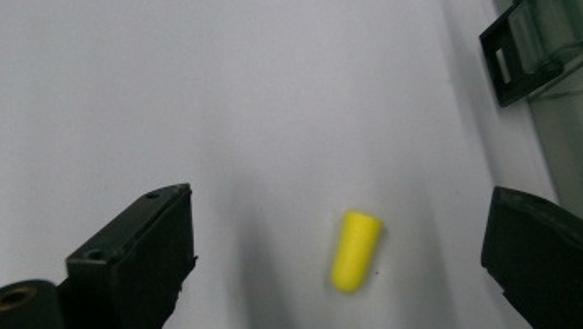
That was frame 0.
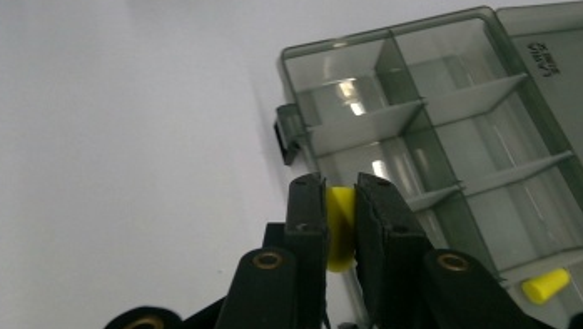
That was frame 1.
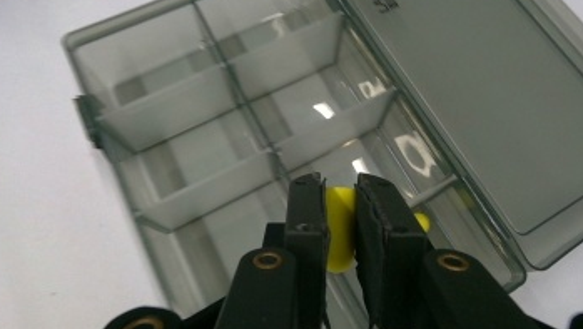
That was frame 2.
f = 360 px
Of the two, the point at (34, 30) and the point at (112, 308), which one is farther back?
the point at (34, 30)
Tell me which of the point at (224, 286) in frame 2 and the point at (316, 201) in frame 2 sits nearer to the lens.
the point at (316, 201) in frame 2
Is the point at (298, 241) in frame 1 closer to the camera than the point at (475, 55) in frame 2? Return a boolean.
true
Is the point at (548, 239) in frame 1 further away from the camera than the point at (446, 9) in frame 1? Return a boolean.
false
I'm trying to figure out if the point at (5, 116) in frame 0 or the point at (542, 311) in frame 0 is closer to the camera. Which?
the point at (542, 311) in frame 0
